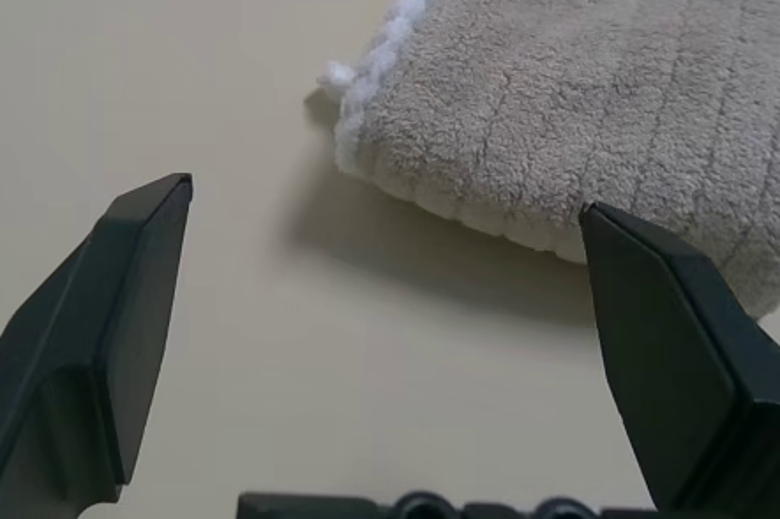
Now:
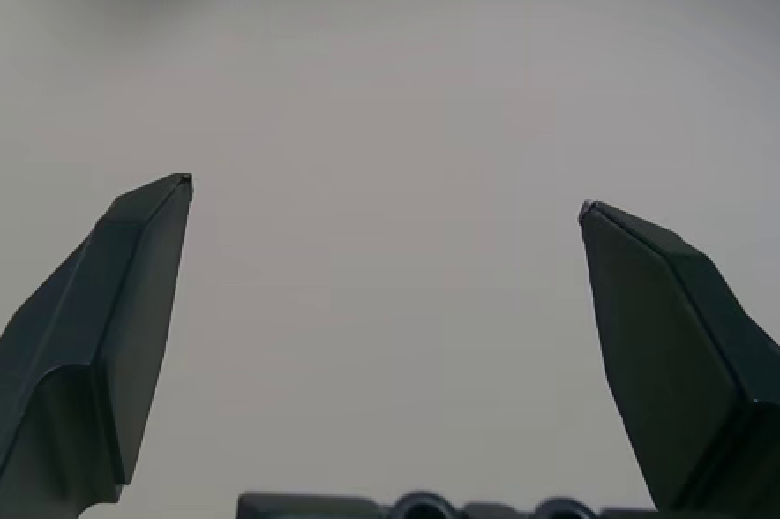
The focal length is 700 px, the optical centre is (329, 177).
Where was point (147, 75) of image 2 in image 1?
out of view
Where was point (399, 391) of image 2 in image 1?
[502, 363]
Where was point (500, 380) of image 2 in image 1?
hidden
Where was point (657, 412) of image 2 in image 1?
on the gripper
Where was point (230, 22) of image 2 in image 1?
out of view
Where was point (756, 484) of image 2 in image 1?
on the gripper
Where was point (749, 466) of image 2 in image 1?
on the gripper
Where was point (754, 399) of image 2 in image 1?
on the gripper
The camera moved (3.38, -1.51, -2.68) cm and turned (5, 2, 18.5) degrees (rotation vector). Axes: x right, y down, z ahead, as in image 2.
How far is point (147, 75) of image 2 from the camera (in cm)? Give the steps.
Same point in image 1: out of view, so can't triangulate
Depth by eye ≈ 31.8 cm
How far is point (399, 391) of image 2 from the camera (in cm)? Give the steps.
Same point in image 1: (502, 363)
Lens distortion: small
With the camera's turn undone = (502, 363) rotated by (-5, -2, -18.5) degrees = (541, 365)
Disparity in x = 541 − 399 = 142 px
Pixels from centre = 541 − 329 = 212 px
Depth = (focal length × move right − pixels from centre × move ahead) ÷ disparity = (700 × 3.38 − 212 × (-2.68)) ÷ 142 = (2366 − (-568.16)) ÷ 142 = 2934.16 ÷ 142 = 20.7 cm
